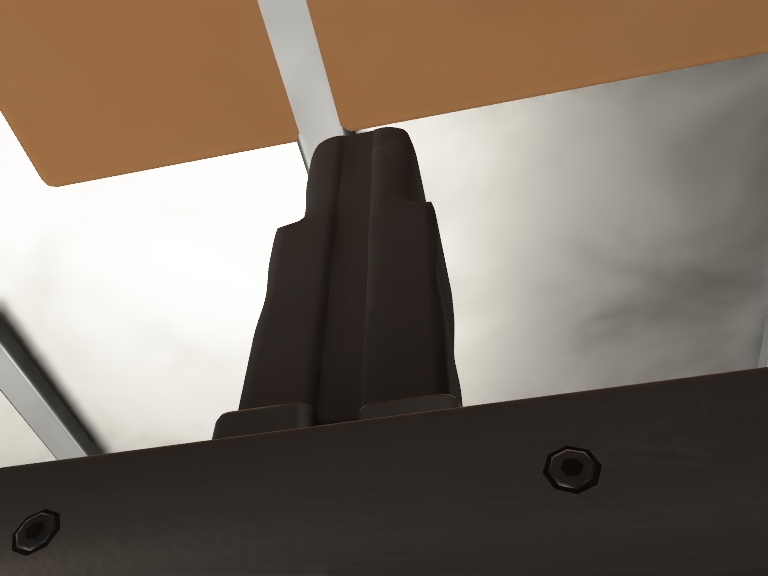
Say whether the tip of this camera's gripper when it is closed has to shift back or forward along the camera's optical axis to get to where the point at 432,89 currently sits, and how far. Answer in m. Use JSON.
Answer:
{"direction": "forward", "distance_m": 0.045}

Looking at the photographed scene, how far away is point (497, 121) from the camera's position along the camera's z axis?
21.3 centimetres

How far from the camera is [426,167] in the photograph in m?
0.223

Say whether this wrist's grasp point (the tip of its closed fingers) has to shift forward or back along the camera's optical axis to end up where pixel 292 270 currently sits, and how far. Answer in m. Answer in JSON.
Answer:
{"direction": "back", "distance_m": 0.038}

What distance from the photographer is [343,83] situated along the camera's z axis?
7.76 inches

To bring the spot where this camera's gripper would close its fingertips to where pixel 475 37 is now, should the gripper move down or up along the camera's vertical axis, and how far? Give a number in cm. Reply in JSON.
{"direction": "up", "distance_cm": 4.1}

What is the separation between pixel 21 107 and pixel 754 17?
0.197 metres

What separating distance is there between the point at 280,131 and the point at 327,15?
36 millimetres

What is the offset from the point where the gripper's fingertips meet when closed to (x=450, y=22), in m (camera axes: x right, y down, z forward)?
(0.020, -0.044, 0.033)

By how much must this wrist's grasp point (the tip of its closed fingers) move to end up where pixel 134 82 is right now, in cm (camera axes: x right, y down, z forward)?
(-6.5, -3.2, 4.5)

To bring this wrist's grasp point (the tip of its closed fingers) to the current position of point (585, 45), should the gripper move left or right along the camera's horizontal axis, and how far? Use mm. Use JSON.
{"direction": "right", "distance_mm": 55}

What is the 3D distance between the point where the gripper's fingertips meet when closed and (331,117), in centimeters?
5.7

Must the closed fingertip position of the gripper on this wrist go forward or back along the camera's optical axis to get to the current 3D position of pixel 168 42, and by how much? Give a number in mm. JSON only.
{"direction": "forward", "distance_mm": 38}

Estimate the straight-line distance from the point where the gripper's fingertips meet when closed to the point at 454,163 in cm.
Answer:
7.5

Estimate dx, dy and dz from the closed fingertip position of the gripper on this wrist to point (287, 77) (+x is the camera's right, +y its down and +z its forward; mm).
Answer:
(-23, -33, 43)

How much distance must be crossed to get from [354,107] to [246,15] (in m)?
0.037

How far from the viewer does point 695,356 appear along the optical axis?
0.275 metres

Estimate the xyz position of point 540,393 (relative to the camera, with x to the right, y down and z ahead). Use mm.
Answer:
(62, 42, 289)

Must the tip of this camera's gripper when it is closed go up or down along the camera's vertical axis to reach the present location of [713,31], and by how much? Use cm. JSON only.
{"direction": "up", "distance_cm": 4.2}

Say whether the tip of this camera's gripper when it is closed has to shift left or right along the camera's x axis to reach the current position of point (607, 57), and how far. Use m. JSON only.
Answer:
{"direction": "right", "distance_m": 0.062}
